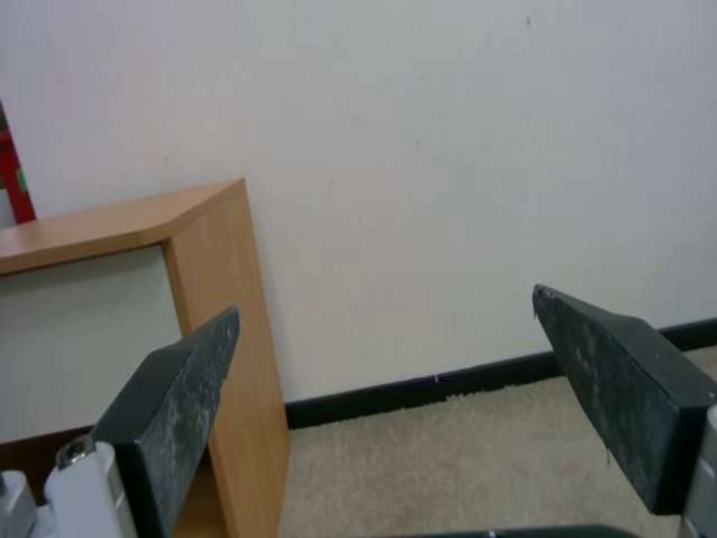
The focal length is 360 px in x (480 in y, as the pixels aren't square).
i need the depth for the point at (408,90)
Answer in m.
0.718 m

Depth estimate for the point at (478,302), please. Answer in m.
0.847 m

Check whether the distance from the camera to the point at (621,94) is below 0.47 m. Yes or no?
no

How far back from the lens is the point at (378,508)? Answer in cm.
65.6 cm

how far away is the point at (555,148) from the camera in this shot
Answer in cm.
77.1 cm

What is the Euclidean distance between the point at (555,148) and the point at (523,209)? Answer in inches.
4.5 in

